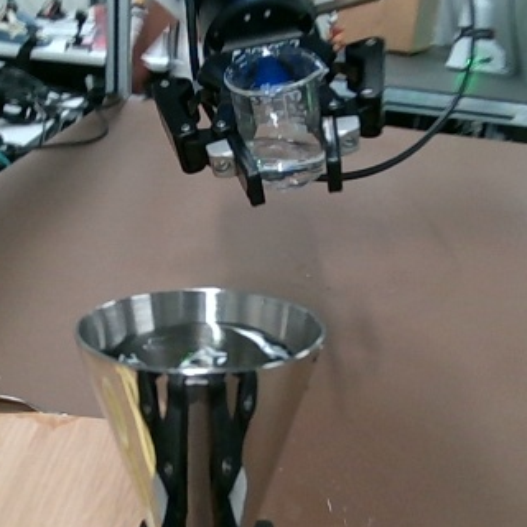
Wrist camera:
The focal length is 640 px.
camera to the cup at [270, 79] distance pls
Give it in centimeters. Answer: It's roughly 32.7 cm from the lens.
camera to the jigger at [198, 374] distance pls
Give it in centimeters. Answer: It's roughly 10.5 cm from the lens.
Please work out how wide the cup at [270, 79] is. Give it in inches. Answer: 1.7 in
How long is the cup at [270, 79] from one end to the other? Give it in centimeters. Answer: 7.3 cm end to end.
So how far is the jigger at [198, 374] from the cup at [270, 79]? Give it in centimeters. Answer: Around 25.9 cm, point to point.
